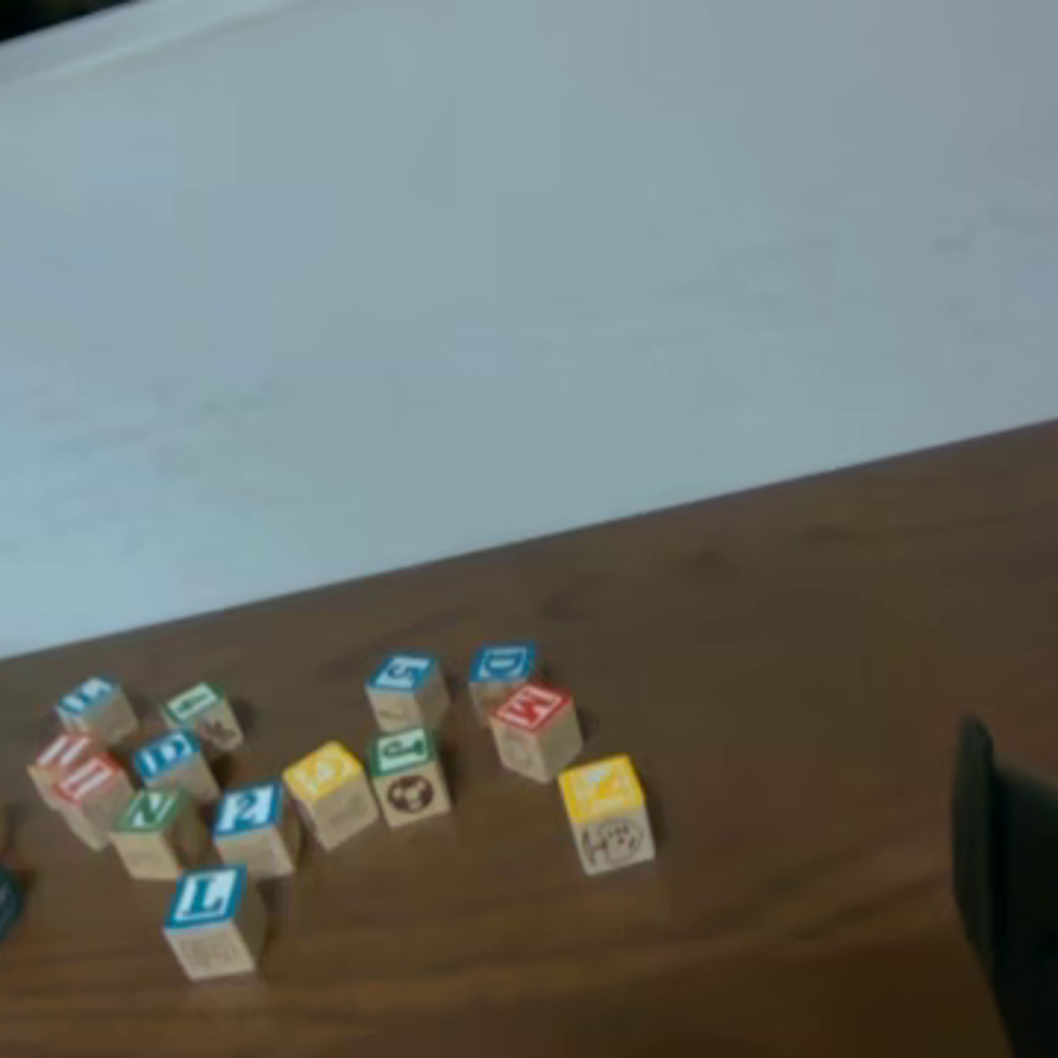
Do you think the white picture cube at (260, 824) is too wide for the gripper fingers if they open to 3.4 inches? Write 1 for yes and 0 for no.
0
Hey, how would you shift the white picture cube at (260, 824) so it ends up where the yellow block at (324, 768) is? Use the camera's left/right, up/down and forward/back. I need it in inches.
1.0 right, 0.7 up, 1.0 forward
